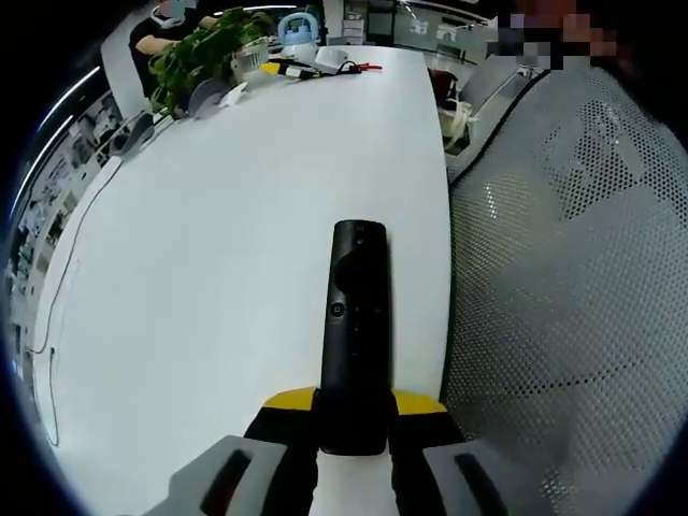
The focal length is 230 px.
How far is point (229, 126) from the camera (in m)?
0.273
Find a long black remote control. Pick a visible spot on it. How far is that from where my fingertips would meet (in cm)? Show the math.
Where the fingertips would meet: at (350, 361), depth ≈ 12.4 cm
Long black remote control: at (355, 395), depth ≈ 9.9 cm
Forward = object depth - fingertip depth = 9.9 - 12.4 = -2.5 cm
Right of the fingertips ≈ 0.2 cm
Down from the fingertips ≈ 0.8 cm
Total distance = sqrt(forward^2 + right^2 + down^2) = sqrt((-2.5)^2 + 0.2^2 + 0.8^2) = 2.6 cm
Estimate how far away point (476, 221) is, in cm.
16.4
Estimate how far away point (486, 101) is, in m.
0.514
